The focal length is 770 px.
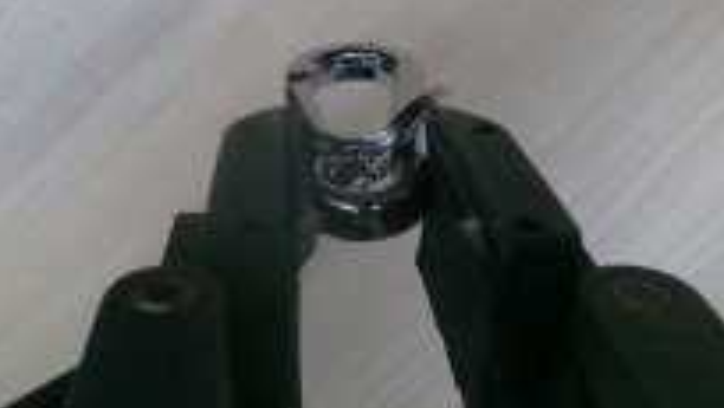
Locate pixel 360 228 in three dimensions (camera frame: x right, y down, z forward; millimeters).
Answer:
(-1, 3, 106)

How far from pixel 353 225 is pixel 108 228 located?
9.3 cm

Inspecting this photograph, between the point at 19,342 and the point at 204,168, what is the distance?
0.06 m

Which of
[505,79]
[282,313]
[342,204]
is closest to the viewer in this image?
[282,313]

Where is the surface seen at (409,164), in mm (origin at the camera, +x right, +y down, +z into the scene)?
(6, -6, 108)

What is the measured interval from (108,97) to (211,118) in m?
0.02

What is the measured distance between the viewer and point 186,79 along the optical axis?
6.83 inches

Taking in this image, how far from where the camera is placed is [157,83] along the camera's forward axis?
172 millimetres

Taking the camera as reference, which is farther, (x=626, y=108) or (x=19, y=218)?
(x=626, y=108)

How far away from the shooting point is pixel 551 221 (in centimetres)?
8.1

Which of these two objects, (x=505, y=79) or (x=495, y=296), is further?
(x=505, y=79)

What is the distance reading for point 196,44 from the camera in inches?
6.79

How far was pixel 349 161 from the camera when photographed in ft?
0.34

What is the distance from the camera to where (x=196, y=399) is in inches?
2.34

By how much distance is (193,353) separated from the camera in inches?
2.53

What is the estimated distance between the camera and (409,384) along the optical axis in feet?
0.67

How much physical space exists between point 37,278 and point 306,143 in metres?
0.10

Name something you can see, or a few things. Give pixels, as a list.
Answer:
- small shiny metal clasp (353, 79)
